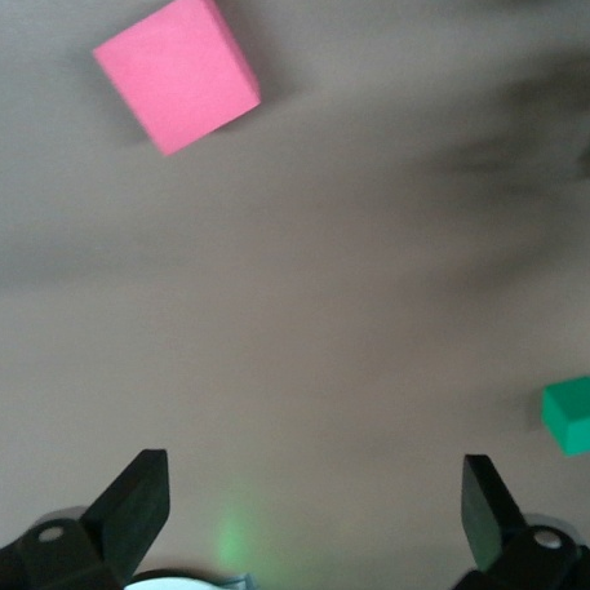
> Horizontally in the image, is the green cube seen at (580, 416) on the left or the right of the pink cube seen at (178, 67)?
right
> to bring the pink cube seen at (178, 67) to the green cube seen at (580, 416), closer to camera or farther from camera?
farther
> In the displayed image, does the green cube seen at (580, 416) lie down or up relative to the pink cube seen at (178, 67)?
down
